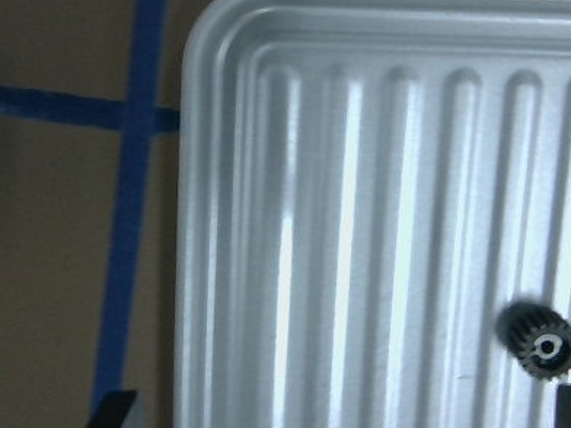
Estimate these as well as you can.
The gripper's remaining advance to be level with the ribbed silver tray at (207,248) is 0.06 m.
The gripper's remaining advance to be level with the small black bearing gear at (541,341) is 0.06 m.
To line the gripper up with the ribbed silver tray at (207,248), it should move 0.04 m to the left and 0.02 m up.
In this image, the small black bearing gear at (541,341) sits on the gripper's right.
